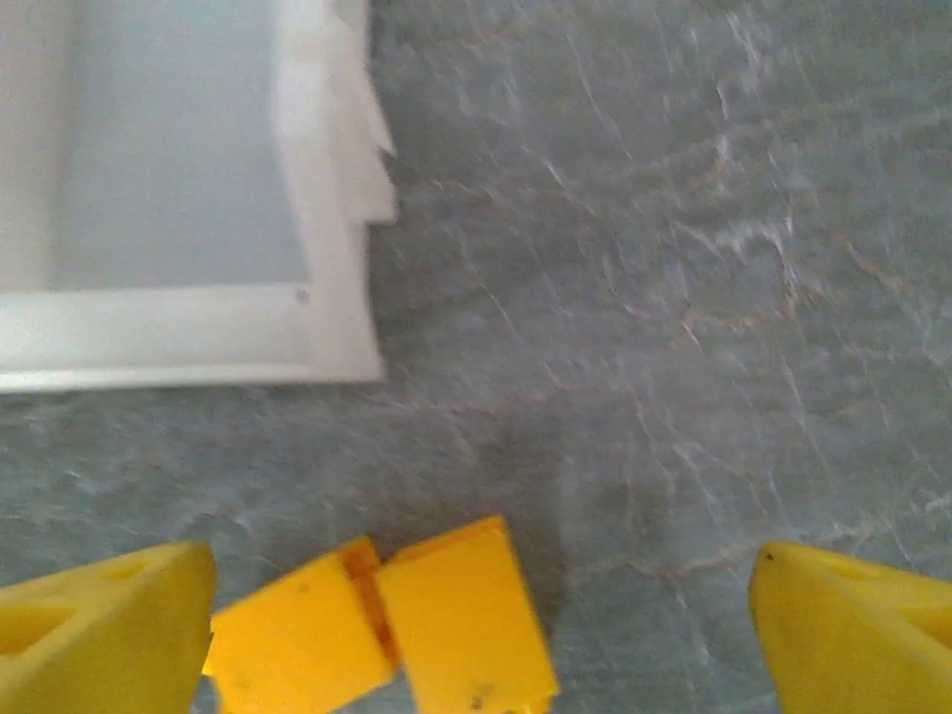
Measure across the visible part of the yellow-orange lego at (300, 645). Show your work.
Physical size ≈ 4.1 cm
Edge pixels: (217, 686), (379, 608)
Size in the image = sqrt((379 - 217)^2 + (686 - 608)^2) = 180 px
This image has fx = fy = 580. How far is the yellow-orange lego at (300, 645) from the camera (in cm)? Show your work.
Depth = focal length * physical size / size in the image = 580 * 4.1 / 180 = 13.2 cm
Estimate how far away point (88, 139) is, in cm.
19.0
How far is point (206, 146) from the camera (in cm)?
18.9
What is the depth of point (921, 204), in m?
0.177
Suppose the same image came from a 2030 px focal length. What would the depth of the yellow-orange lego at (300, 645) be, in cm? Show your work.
Depth = focal length * physical size / size in the image = 2030 * 4.1 / 180 = 46.2 cm
